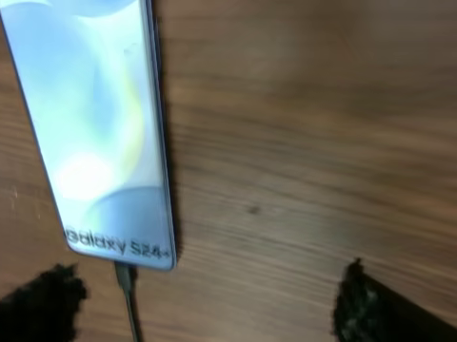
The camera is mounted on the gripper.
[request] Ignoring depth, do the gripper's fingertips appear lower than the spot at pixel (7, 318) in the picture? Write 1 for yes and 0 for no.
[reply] 0
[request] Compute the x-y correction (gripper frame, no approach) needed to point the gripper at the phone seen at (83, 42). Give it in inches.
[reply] left: 2.3 / up: 2.6
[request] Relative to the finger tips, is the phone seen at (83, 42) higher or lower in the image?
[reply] higher
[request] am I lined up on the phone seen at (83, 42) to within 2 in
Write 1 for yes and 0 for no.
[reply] 0
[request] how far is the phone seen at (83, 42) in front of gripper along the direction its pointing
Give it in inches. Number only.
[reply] 3.0
